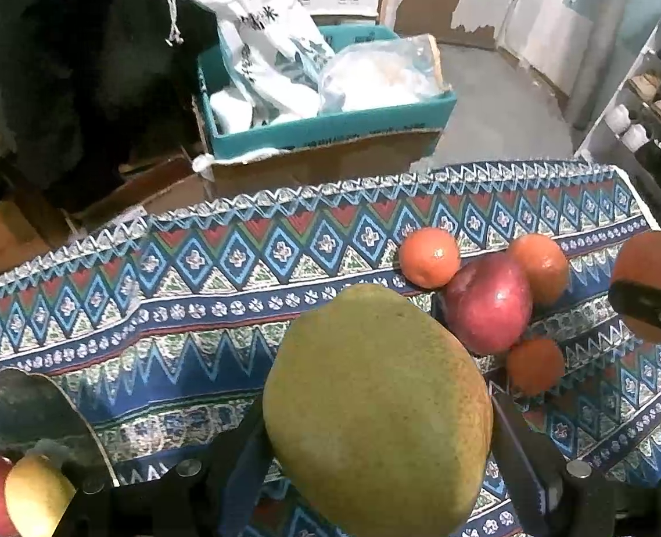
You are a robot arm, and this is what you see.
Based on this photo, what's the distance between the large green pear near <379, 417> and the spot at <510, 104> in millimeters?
1442
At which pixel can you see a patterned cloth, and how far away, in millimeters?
<181, 318>, 233 mm
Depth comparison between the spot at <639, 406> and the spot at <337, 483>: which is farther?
spot at <639, 406>
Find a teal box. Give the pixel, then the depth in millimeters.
<326, 121>, 411 mm
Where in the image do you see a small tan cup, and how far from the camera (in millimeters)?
not in this picture
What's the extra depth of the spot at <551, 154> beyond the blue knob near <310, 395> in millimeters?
no blue knob visible
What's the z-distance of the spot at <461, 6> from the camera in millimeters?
1241
